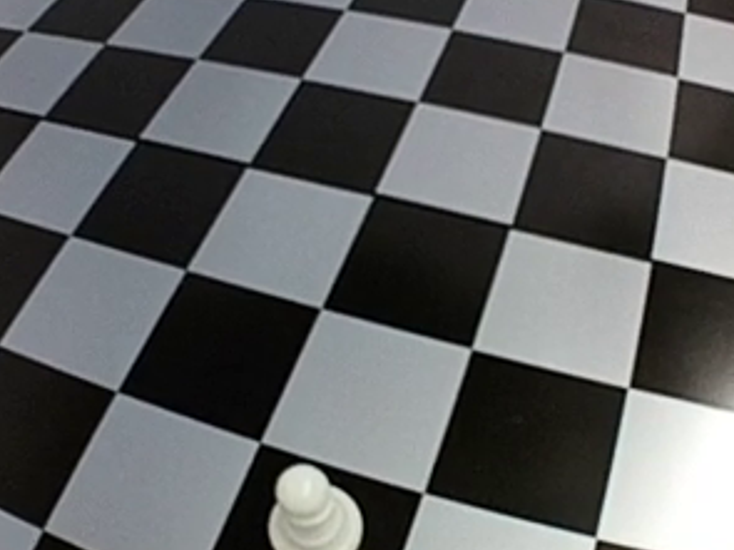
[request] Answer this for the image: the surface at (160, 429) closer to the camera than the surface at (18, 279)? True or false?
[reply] true
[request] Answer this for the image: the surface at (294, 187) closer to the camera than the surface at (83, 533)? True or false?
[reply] false
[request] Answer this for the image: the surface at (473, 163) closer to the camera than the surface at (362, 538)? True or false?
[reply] false
